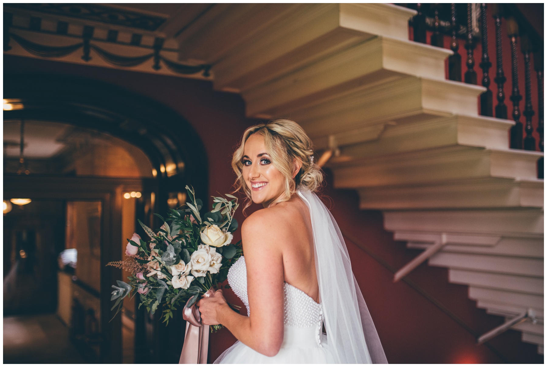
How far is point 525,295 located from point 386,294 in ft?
4.08

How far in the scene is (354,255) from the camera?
4.30m

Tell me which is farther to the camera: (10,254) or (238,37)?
(10,254)

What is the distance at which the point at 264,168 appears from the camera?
1758mm

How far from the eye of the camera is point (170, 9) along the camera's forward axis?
9.93 ft

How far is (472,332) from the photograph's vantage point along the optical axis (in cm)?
457

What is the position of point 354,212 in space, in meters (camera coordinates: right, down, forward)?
(0.82, 0.29, 4.38)

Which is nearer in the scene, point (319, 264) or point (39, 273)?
point (319, 264)

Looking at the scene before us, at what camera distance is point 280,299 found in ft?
4.77

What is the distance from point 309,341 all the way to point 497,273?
119 inches

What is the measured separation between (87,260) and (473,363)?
398 centimetres

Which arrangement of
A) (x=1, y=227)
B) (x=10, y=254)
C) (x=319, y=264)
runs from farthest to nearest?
1. (x=10, y=254)
2. (x=1, y=227)
3. (x=319, y=264)

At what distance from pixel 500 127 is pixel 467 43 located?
605 mm

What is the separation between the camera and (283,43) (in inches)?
102

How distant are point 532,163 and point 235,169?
7.51 ft

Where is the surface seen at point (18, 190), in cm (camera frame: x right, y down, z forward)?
(-200, 5, 342)

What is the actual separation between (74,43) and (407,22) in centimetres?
235

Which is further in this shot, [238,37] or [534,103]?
[534,103]

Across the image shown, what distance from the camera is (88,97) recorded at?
3.21 m

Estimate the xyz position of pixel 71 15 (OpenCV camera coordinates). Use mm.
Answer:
(-1420, -1181, 3061)

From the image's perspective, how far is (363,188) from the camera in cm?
427

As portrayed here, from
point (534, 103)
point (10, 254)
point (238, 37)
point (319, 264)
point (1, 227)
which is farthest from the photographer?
point (534, 103)

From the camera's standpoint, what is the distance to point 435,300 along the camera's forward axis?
4512 millimetres
